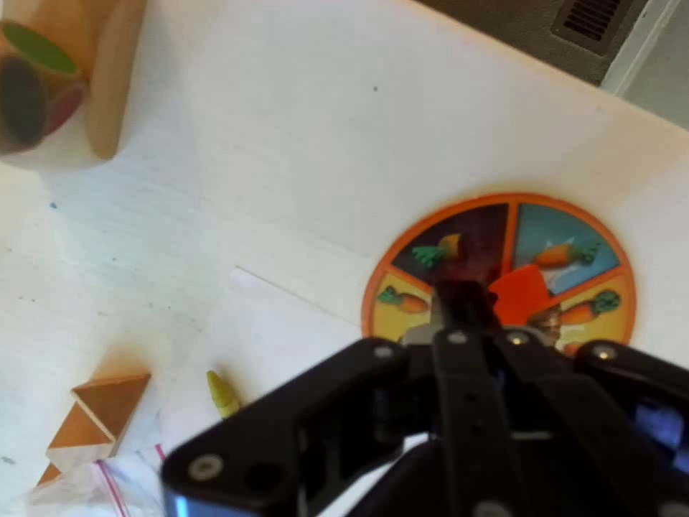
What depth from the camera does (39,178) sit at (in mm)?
170

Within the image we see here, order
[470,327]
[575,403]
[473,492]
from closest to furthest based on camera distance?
1. [473,492]
2. [575,403]
3. [470,327]

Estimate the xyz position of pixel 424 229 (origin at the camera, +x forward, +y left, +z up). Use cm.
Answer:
(17.1, -2.6, 0.9)

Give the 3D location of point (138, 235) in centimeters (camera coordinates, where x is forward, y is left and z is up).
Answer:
(17.6, 6.8, 0.8)

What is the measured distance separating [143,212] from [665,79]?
107.4 centimetres

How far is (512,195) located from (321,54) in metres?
0.072

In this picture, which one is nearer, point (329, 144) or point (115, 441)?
point (329, 144)

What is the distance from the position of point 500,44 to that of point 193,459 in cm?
13.2

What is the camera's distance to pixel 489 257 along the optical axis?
17.3 cm

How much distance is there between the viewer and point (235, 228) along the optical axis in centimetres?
17.4

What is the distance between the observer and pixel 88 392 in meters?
0.182

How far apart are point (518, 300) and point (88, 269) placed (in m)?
0.147

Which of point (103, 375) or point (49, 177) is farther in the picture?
point (103, 375)

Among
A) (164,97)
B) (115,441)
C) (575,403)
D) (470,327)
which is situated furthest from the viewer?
(115,441)

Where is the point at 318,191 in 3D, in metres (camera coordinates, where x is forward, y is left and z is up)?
(0.168, 0.008, 0.021)

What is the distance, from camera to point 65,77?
0.122 meters

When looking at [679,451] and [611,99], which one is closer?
[679,451]

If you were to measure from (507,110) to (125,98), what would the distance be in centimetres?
11.3

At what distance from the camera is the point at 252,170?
16.6 cm

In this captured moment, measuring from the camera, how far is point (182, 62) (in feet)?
0.505

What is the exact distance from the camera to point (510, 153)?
161 mm

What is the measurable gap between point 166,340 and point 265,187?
7.0 centimetres

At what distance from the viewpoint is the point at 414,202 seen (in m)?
0.168
